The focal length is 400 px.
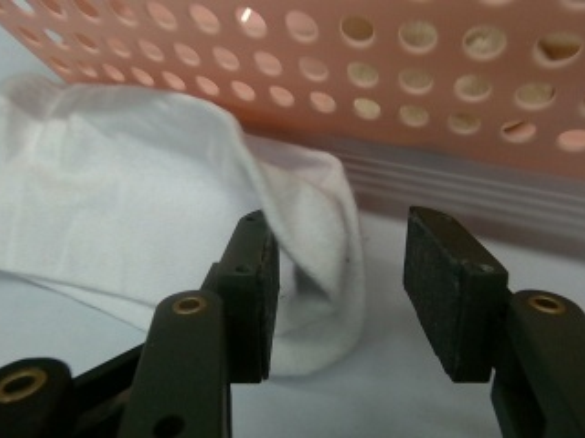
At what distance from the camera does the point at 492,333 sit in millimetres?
72

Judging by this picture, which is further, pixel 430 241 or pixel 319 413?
pixel 319 413

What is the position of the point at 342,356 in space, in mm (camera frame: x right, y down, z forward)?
(15, 41, 118)

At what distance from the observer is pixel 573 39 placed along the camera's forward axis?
8.2cm

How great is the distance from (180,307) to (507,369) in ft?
0.192

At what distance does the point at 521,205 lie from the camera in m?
0.125

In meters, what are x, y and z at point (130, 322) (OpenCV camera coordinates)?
(-0.052, 0.033, 0.130)

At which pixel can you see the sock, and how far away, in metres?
(136, 210), 0.151 metres

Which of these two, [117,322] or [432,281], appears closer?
[432,281]

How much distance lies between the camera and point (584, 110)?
0.097 m

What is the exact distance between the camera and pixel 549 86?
95 mm

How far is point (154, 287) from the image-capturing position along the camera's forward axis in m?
0.130

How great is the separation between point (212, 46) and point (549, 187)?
0.117m

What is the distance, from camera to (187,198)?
0.148 metres

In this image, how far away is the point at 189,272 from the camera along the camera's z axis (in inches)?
5.06

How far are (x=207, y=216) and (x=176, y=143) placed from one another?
0.113 feet

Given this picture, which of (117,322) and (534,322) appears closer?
(534,322)

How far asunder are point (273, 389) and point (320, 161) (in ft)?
0.245
